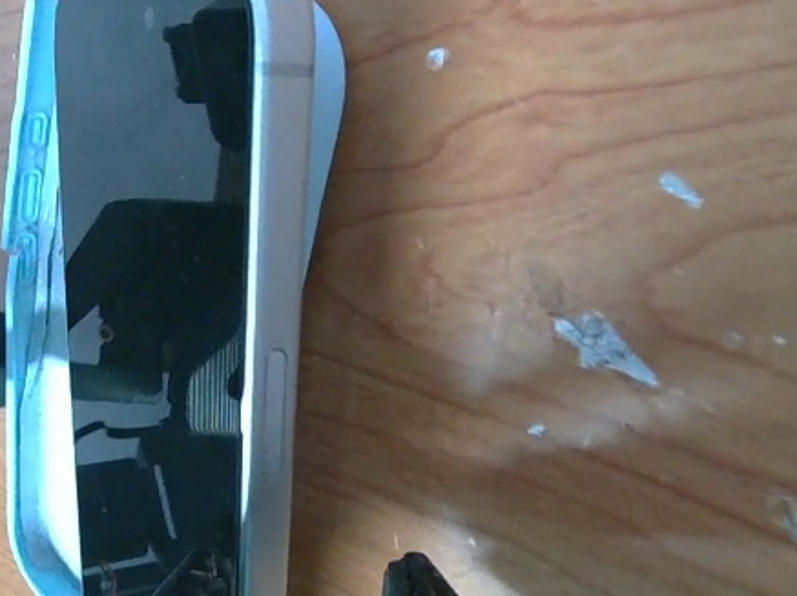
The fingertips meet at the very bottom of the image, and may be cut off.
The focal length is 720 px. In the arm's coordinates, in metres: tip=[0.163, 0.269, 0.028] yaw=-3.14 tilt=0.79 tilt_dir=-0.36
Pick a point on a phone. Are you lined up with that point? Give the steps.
Phone: pixel (181, 42)
Where the gripper would land, going straight down: (405, 523)
Error right in the picture ≈ -0.019 m
Error up in the picture ≈ 0.070 m
Picture right, in the arm's axes = (cos(yaw), sin(yaw)) = (cos(-3.14), sin(-3.14)) = (-1.000, -0.002)
Picture up, in the arm's axes = (-sin(yaw), cos(yaw)) = (0.002, -1.000)
Move = error right · picture right + error up · picture up = -0.019 · (-1.000, -0.002) + 0.070 · (0.002, -1.000) = (0.019, -0.070) m
Target = tip + move = (0.163, 0.269) + (0.019, -0.070) = (0.182, 0.199) m
Length of the move = √(0.019² + (-0.070)²) = 0.073 m
Lined up (within 0.02 m)? 0.073 ≥ 0.02, so no
